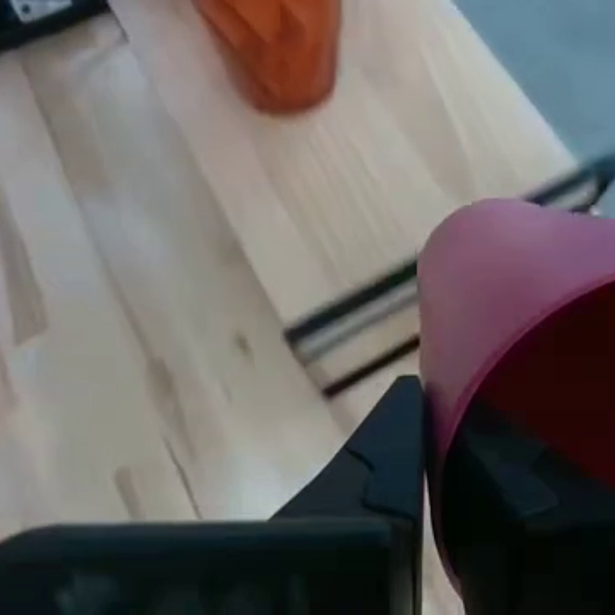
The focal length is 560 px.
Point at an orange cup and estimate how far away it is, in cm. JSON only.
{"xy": [277, 35], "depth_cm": 26.3}
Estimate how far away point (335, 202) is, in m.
0.323
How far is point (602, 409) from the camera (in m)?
0.147
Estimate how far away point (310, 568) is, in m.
0.035
